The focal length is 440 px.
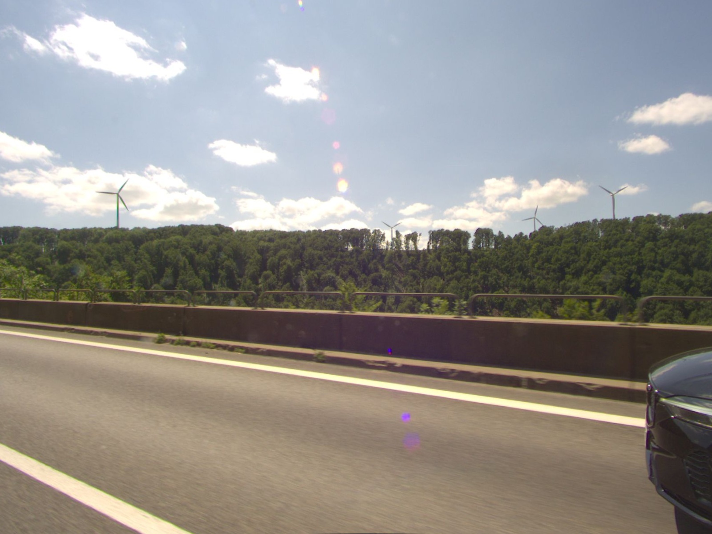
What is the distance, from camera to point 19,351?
31.7 ft

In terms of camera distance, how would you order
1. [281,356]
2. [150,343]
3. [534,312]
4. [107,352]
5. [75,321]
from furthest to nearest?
[75,321], [534,312], [150,343], [107,352], [281,356]

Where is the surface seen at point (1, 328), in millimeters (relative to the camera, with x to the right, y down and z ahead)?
(-11415, 1907, 14341)

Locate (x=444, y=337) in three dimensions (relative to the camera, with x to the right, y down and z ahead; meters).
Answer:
(1.53, 1.17, 7.45)

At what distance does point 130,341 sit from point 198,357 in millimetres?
2878

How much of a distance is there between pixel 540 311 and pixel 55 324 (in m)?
15.7

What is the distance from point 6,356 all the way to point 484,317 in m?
9.67

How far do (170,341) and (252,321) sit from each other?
230 cm

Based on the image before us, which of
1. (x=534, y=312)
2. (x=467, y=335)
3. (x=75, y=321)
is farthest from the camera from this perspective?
(x=75, y=321)

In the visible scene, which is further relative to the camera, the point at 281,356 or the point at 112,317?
the point at 112,317

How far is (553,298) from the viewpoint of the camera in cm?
671

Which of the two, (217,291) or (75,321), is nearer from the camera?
(217,291)

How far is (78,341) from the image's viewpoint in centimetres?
1128

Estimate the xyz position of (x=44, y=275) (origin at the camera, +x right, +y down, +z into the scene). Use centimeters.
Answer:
(-2576, 69, 3686)

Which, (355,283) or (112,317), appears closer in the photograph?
(112,317)

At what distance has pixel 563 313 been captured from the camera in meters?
13.0

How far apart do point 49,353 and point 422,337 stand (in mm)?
7776

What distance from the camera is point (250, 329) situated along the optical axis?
10.1m

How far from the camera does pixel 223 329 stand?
418 inches

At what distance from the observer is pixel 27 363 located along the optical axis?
820 centimetres

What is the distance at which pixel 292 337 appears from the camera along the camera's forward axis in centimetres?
939

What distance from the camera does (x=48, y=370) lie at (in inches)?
298

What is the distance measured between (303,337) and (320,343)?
0.47 metres
